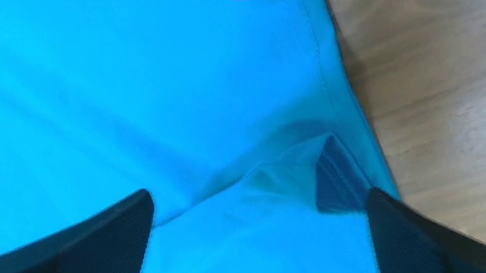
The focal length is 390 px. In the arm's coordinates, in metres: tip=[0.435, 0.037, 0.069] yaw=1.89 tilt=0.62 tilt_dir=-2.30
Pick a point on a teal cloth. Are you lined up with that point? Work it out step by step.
Teal cloth: pixel (113, 74)
Going straight down, the gripper lands at: (277, 174)
Error right in the picture ~ -0.104 m
Error up in the picture ~ 0.035 m
Picture right, in the arm's axes = (cos(yaw), sin(yaw)) = (cos(1.89), sin(1.89)) = (-0.314, 0.949)
Picture up, in the arm's axes = (-sin(yaw), cos(yaw)) = (-0.949, -0.314)
Move = error right * picture right + error up * picture up = -0.104 * (-0.314, 0.949) + 0.035 * (-0.949, -0.314) = (-0.001, -0.110) m
Goal = tip + move = (0.435, 0.037) + (-0.001, -0.110) = (0.434, -0.073) m
Distance to move = sqrt((-0.001)**2 + (-0.110)**2) = 0.110 m
Lined up (within 0.02 m)? 0.110 >= 0.02, so no
